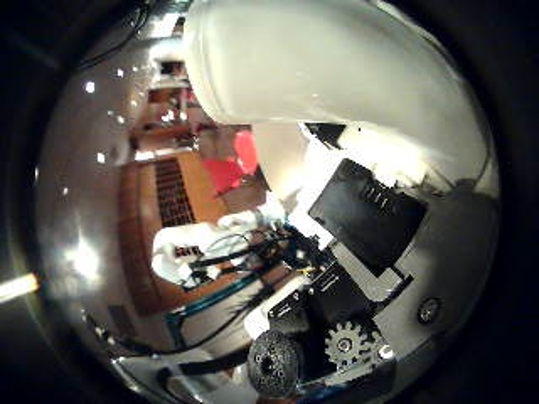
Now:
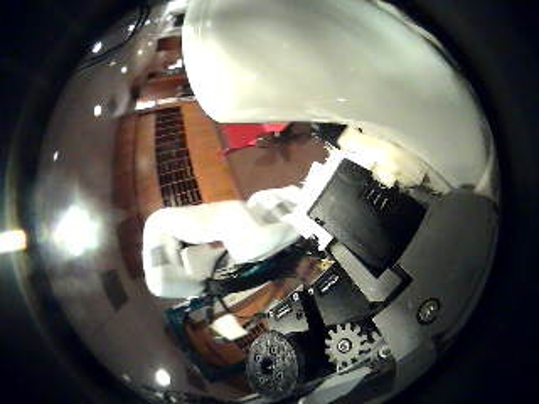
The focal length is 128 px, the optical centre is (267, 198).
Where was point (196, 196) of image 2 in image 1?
hidden
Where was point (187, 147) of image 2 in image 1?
[186, 193]
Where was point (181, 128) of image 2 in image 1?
[179, 177]
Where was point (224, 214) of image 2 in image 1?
[197, 228]
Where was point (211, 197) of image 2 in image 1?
hidden
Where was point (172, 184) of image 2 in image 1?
hidden
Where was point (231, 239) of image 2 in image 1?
[199, 240]
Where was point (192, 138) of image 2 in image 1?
[190, 186]
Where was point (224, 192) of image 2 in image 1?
hidden
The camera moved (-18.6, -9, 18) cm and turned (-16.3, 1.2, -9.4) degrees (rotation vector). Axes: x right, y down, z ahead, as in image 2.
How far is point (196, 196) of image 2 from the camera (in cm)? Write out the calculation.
In image 1: hidden, so can't triangulate
Depth by eye ≈ 265.0 cm
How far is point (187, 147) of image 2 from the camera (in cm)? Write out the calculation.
In image 1: (186, 193)
Lens distortion: too large to triangulate
Depth by eye ≈ 279.2 cm
